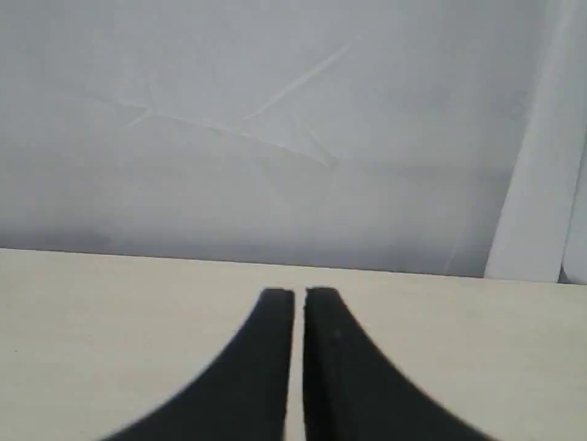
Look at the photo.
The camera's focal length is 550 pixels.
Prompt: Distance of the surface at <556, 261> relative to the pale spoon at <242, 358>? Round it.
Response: I don't see any pale spoon in this image.

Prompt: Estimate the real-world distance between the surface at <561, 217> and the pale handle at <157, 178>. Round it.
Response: I can't find the pale handle in this picture.

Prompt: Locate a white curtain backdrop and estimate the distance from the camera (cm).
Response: <265, 135>, 69 cm

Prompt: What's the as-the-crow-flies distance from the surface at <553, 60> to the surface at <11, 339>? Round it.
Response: Roughly 64 cm.

